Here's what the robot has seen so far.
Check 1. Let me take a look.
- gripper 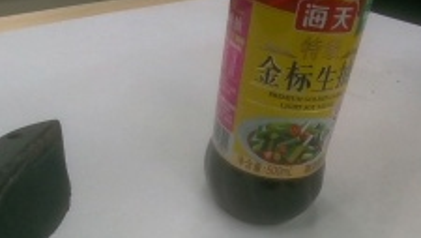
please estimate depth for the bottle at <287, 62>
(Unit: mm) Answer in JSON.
{"result_mm": 167}

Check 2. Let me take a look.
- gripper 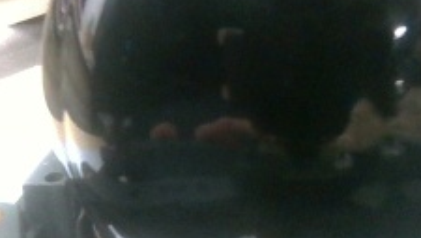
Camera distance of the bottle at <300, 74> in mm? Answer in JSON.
{"result_mm": 47}

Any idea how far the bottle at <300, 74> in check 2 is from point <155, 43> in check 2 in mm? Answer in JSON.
{"result_mm": 18}

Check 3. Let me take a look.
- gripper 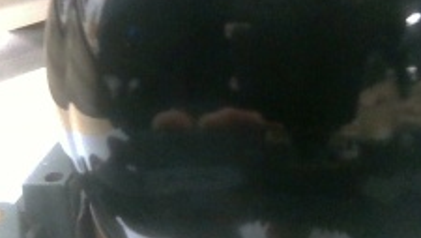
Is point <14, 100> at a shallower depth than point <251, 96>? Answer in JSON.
{"result": false}

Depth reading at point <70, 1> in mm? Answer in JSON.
{"result_mm": 59}

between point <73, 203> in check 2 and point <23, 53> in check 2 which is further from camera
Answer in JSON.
{"result": "point <23, 53> in check 2"}

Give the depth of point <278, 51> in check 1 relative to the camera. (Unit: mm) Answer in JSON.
{"result_mm": 166}

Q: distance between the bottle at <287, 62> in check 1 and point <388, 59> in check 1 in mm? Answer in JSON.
{"result_mm": 337}

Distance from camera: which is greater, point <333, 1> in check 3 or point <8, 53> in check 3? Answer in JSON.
{"result": "point <8, 53> in check 3"}

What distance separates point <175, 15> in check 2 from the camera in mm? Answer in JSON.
{"result_mm": 48}

